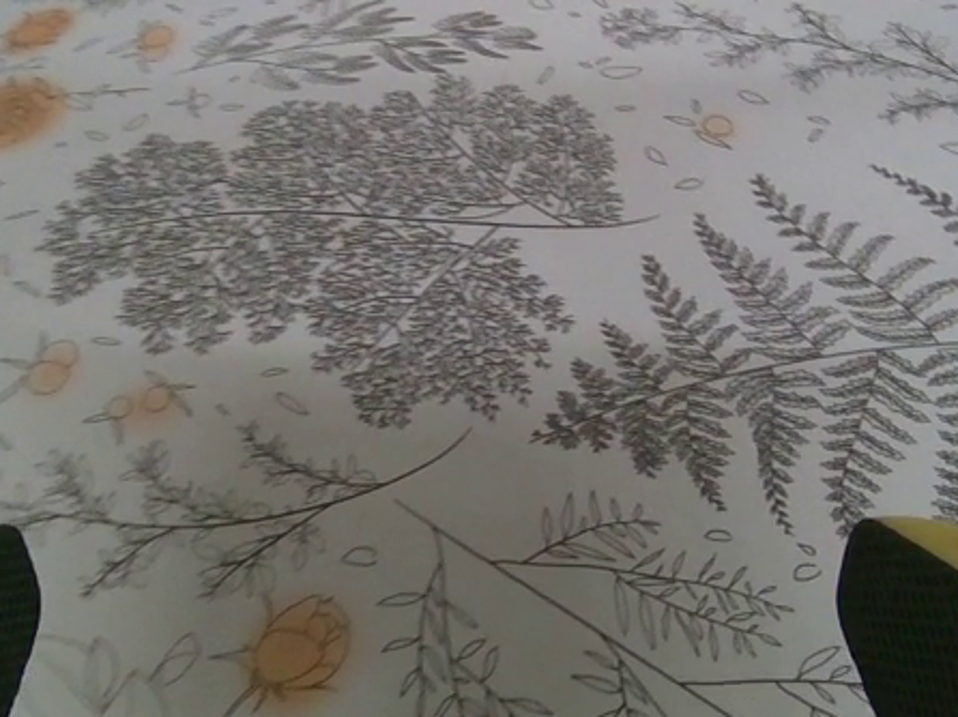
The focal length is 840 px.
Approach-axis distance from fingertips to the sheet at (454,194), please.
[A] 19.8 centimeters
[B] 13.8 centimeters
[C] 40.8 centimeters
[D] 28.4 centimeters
[B]
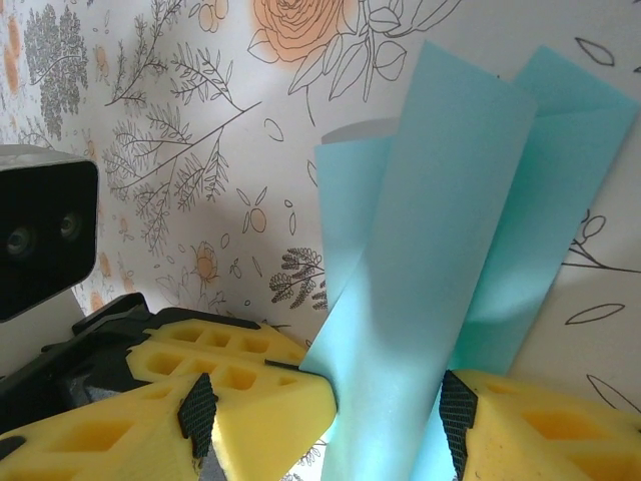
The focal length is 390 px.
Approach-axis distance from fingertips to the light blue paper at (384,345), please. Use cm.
0.7 centimeters
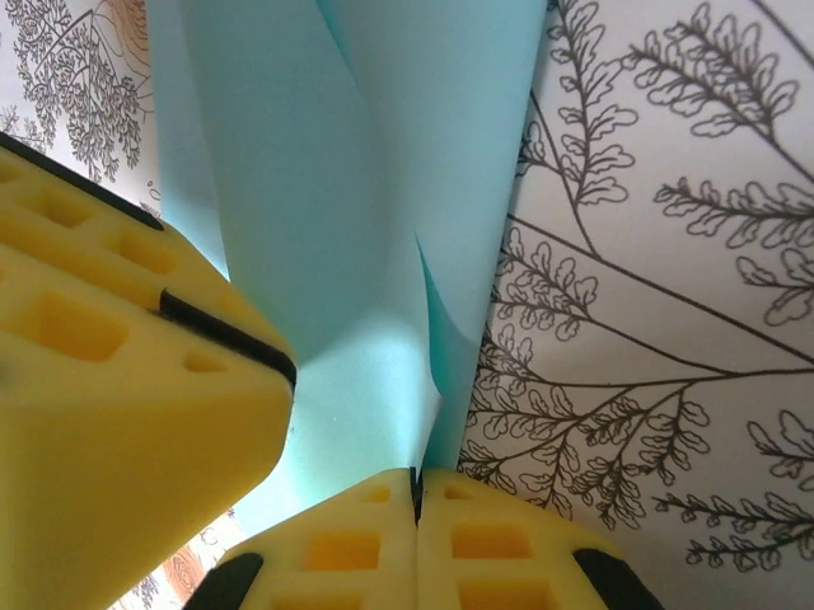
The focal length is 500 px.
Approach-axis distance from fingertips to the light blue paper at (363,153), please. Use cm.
1.5 centimeters
